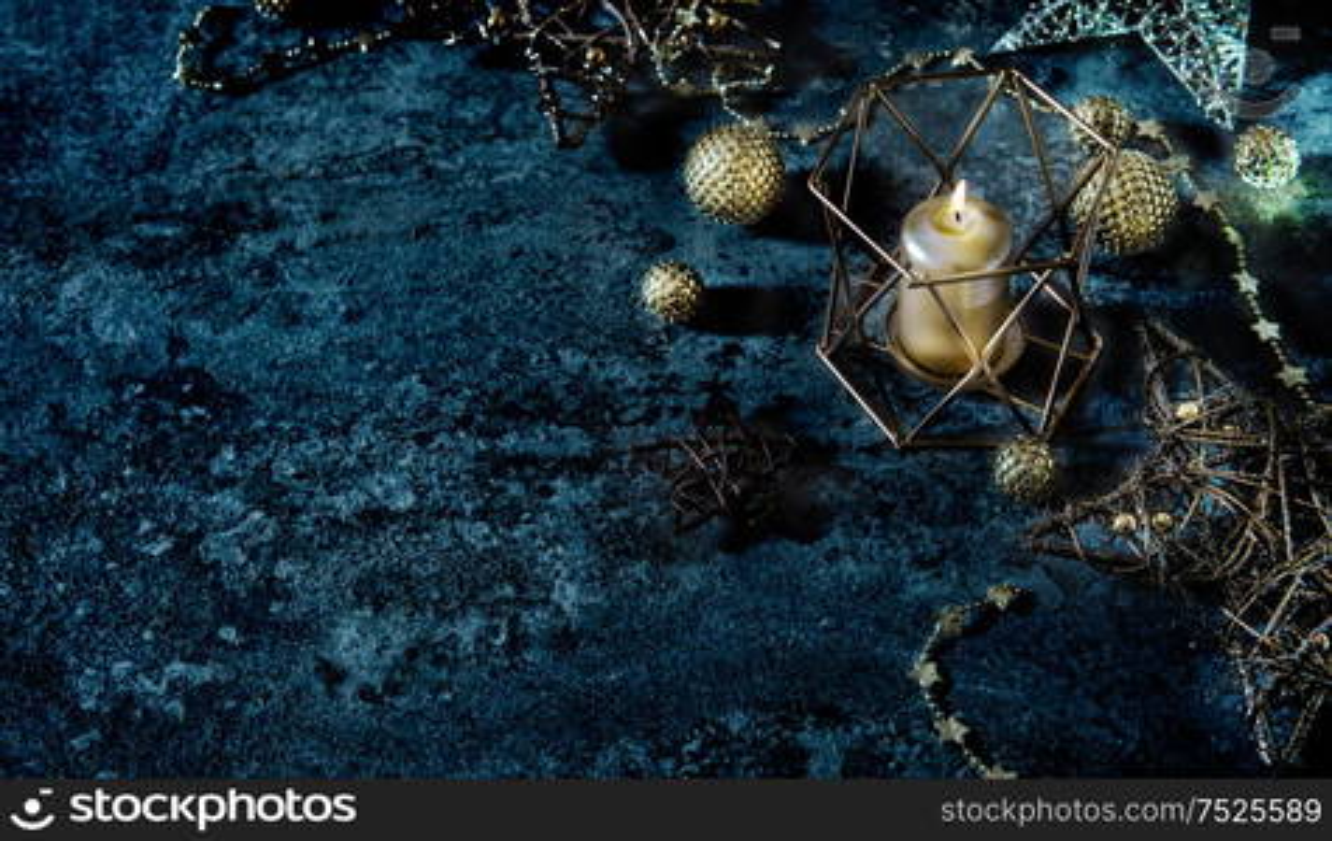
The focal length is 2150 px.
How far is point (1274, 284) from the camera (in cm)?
88.8
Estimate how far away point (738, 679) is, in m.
0.81
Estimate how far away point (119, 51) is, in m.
1.00
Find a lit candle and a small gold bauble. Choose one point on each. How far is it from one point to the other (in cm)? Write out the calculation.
Lit candle: at (968, 301), depth: about 81.7 cm
Small gold bauble: at (736, 172), depth: about 87.5 cm
Offset in the image plane: about 10.3 cm
Depth offset = 87.5 - 81.7 = 5.8 cm
Distance = sqrt(offset in the image plane^2 + depth offset^2) = sqrt(10.3^2 + 5.8^2) = 11.8 cm
